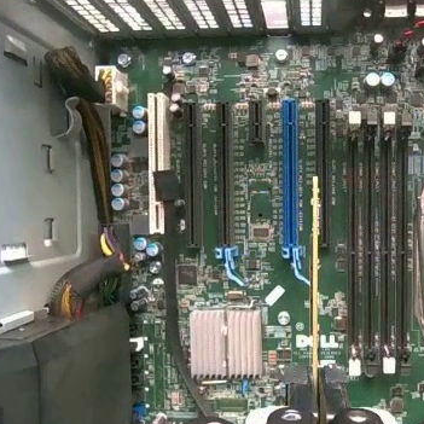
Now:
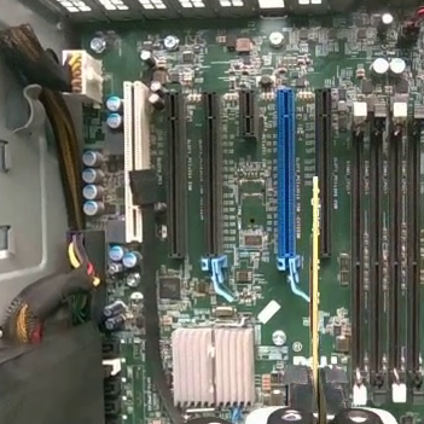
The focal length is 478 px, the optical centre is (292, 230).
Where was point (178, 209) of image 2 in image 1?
[195, 205]
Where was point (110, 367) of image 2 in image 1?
[135, 344]
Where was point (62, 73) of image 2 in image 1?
[98, 87]
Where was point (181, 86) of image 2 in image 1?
[198, 96]
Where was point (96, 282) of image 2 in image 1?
[126, 267]
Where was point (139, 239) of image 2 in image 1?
[161, 231]
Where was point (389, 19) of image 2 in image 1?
[380, 39]
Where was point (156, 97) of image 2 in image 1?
[176, 106]
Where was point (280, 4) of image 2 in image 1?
[285, 25]
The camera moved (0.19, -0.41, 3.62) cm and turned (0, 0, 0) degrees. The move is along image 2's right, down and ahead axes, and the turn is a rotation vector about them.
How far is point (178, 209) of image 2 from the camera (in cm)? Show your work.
Match in image 1: (195, 205)
Lens distortion: small
With the camera's turn undone = (195, 205) rotated by (0, 0, 0) degrees = (195, 205)
Shift in x = 195 - 178 = 17 px
Pixels from centre = 195 - 292 = -97 px
Depth = (focal length * move right - pixels from centre * move ahead) / shift = (478 * 0.19 - (-97) * 3.62) / 17 = (90.82 - (-351.14)) / 17 = 441.96 / 17 = 26.0 cm
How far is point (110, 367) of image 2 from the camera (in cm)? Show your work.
Match in image 1: (135, 344)
Lens distortion: small
With the camera's turn undone = (135, 344) rotated by (0, 0, 0) degrees = (135, 344)
Shift in x = 135 - 110 = 25 px
Pixels from centre = 135 - 292 = -157 px
Depth = (focal length * move right - pixels from centre * move ahead) / shift = (478 * 0.19 - (-157) * 3.62) / 25 = (90.82 - (-568.34)) / 25 = 659.16 / 25 = 26.4 cm
